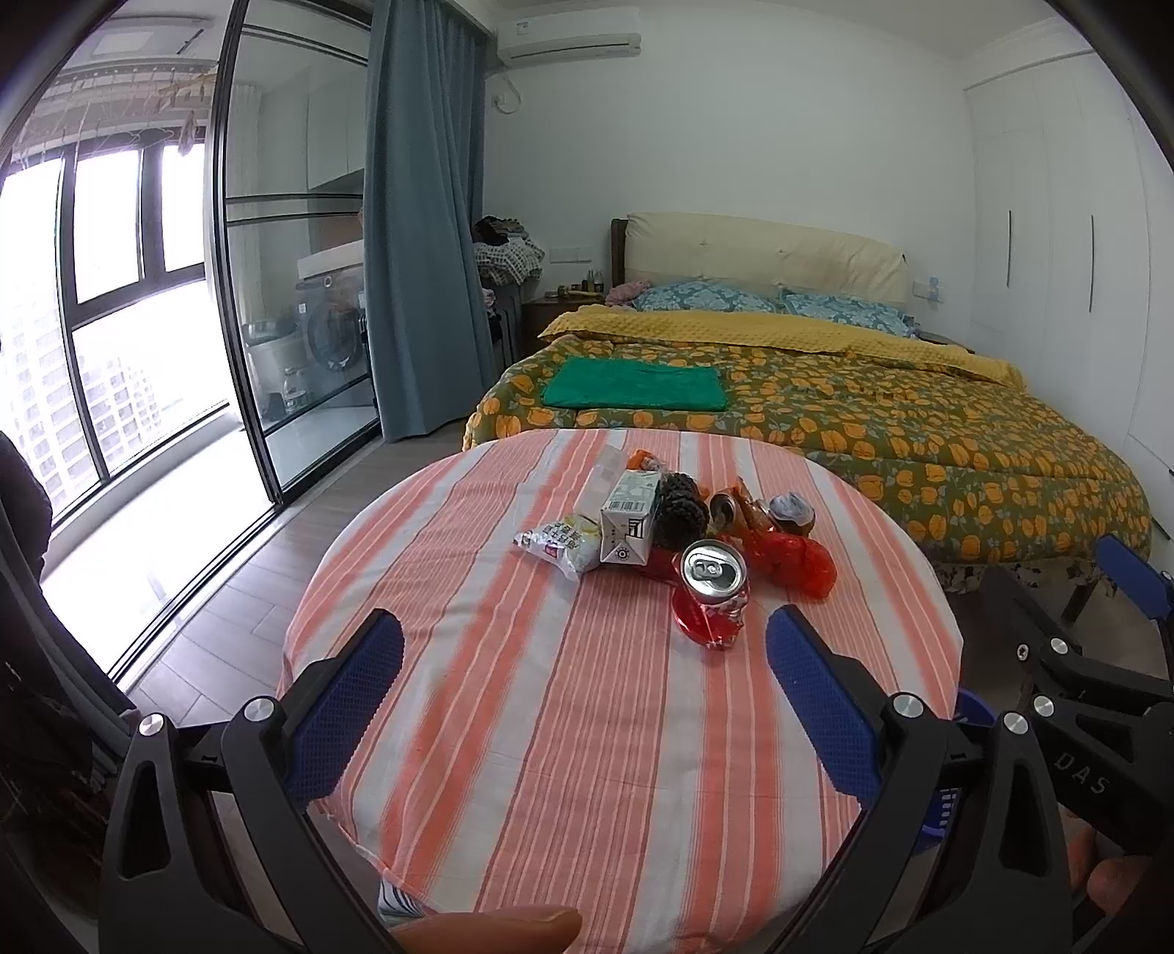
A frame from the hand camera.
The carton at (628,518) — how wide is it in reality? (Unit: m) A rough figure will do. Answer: 0.04 meters
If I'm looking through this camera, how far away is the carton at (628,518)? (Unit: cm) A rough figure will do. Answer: 35 centimeters
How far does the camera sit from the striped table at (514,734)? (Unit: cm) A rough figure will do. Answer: 27 centimeters
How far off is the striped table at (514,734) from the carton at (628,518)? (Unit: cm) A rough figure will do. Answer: 19 centimeters
